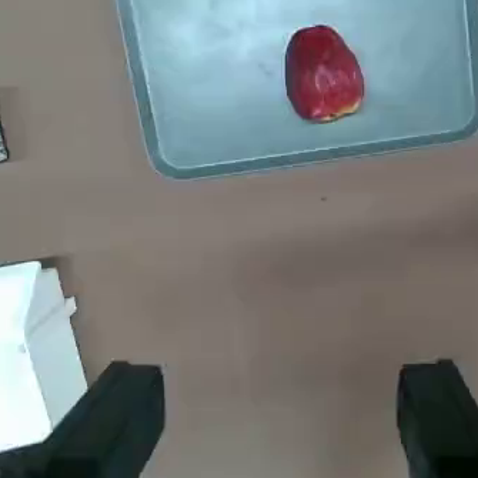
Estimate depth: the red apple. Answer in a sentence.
From the viewpoint of this photo, the red apple is 479 mm away.

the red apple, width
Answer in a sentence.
For the red apple, the width is 68 mm.

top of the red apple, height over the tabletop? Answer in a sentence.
Measured up from the tabletop, the highest point of the red apple is at 83 mm.

